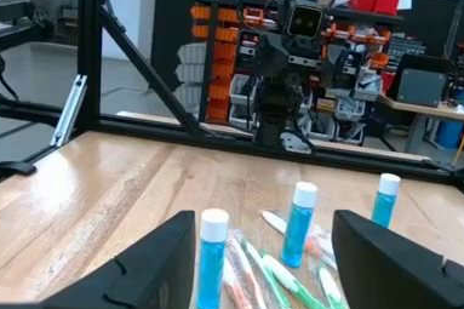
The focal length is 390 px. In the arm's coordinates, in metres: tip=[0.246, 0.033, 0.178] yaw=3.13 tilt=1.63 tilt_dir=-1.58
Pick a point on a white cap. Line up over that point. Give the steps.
White cap: pixel (215, 223)
Spot straight below the gripper: below the image
Error right in the image ≈ -0.008 m
Error up in the image ≈ 0.187 m
Image right, in the arm's axes = (cos(yaw), sin(yaw)) = (cos(3.13), sin(3.13)) = (-1.000, 0.012)
Image up, in the arm's axes = (-sin(yaw), cos(yaw)) = (-0.012, -1.000)
Move = error right · image right + error up · image up = -0.008 · (-1.000, 0.012) + 0.187 · (-0.012, -1.000) = (0.006, -0.187) m
Target = tip + move = (0.246, 0.033) + (0.006, -0.187) = (0.252, -0.154) m
Length of the move = √(0.006² + (-0.187)²) = 0.187 m
Already lined up (within 0.02 m)? 0.187 ≥ 0.02, so no
